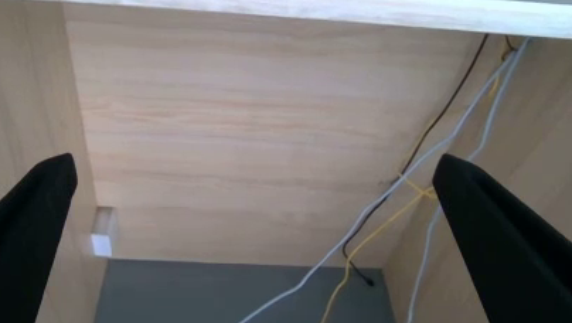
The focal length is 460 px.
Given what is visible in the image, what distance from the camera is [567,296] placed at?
0.296ft

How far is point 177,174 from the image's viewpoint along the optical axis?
3.118 ft

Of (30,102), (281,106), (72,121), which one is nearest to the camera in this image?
(30,102)

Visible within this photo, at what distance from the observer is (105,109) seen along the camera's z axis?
0.813 metres

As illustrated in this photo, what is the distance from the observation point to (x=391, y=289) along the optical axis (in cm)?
119.4

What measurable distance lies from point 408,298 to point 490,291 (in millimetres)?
1070

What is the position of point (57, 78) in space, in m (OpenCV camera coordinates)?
(-0.342, -0.124, 0.678)

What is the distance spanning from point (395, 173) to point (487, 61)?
0.928 ft

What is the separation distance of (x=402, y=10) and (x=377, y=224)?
900mm

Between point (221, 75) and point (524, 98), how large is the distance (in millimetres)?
479

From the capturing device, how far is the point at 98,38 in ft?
2.368

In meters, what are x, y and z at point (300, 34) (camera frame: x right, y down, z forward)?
(0.021, -0.198, 0.774)

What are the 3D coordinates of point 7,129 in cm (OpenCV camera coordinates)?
(-32.4, -3.7, 51.8)

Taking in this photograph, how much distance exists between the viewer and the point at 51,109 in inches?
26.11

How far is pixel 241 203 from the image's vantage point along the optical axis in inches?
40.69

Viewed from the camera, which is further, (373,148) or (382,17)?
(373,148)

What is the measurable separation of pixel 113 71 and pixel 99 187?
0.959 ft

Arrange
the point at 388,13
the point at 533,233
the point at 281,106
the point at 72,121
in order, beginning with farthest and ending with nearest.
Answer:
1. the point at 281,106
2. the point at 72,121
3. the point at 388,13
4. the point at 533,233

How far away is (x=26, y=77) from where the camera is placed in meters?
0.565

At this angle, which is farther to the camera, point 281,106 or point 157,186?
point 157,186

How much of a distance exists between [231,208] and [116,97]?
0.369 m

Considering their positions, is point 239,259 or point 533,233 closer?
point 533,233

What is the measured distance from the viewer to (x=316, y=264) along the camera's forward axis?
1210mm
